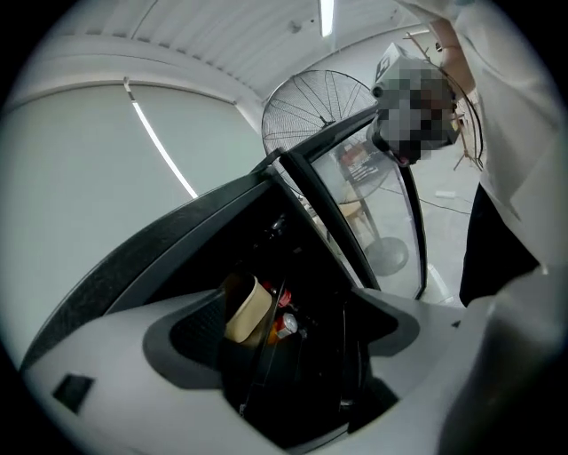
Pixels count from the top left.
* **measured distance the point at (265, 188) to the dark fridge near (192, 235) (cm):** 13.4
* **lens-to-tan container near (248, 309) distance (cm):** 17.5
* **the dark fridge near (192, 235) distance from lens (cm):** 8.3
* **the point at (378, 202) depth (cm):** 36.7
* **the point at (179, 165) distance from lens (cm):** 69.1
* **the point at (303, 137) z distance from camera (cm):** 61.4
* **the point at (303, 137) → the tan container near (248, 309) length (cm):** 74.4
